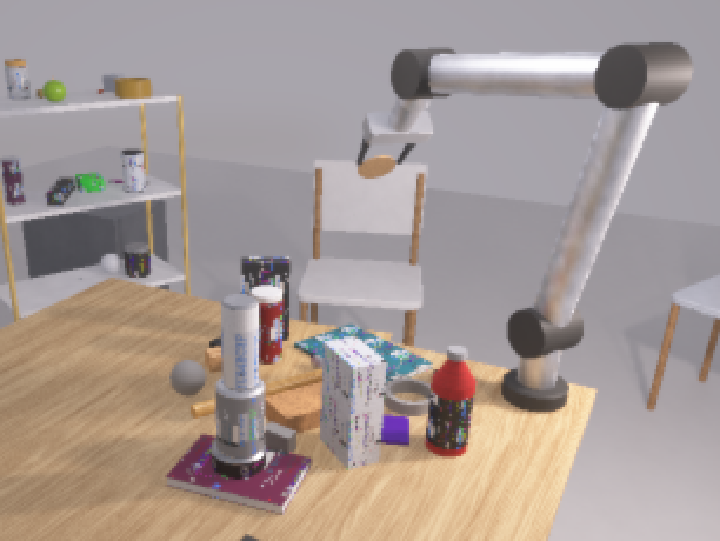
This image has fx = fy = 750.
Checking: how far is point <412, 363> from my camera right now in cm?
151.0
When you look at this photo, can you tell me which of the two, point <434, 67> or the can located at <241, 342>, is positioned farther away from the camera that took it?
point <434, 67>
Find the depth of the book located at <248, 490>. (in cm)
107.6
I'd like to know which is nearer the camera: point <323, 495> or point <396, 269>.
point <323, 495>
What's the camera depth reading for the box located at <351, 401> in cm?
112.8
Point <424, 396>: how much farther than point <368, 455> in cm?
22.7
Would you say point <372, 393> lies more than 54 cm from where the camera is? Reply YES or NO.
YES
